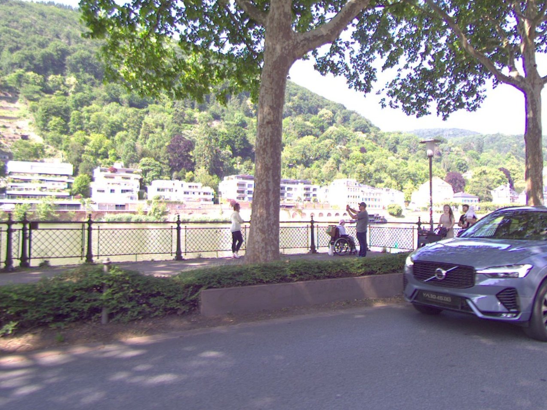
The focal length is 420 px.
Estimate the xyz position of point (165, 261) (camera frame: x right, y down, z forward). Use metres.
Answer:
(-2.78, 1.40, 10.88)

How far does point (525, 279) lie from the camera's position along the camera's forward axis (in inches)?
205

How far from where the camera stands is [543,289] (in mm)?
5263

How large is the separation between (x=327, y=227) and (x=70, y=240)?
802 cm

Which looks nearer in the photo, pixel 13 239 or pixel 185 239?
pixel 13 239

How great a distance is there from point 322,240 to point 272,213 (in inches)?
275

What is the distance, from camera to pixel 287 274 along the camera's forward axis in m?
6.65

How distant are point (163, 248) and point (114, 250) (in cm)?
136

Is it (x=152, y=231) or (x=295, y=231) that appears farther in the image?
(x=295, y=231)

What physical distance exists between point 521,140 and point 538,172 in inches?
44.4

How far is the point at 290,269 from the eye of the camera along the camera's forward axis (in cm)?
669

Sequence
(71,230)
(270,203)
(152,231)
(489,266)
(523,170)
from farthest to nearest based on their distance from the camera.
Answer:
(523,170) → (152,231) → (71,230) → (270,203) → (489,266)

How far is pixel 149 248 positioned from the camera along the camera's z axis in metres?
12.0

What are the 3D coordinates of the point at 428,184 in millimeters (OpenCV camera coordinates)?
(5030, -651, 13907)

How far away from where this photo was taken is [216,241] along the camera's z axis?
43.6 feet

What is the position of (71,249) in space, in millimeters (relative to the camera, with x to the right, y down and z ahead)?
(-5299, 1117, 10952)

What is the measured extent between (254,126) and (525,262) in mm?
5357

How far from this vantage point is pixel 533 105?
1385 cm

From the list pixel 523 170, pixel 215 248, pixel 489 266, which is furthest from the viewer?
pixel 523 170

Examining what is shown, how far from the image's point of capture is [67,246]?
1089 cm

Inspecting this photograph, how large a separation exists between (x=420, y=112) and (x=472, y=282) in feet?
56.0

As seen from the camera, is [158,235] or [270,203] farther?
[158,235]

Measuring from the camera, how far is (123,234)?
460 inches
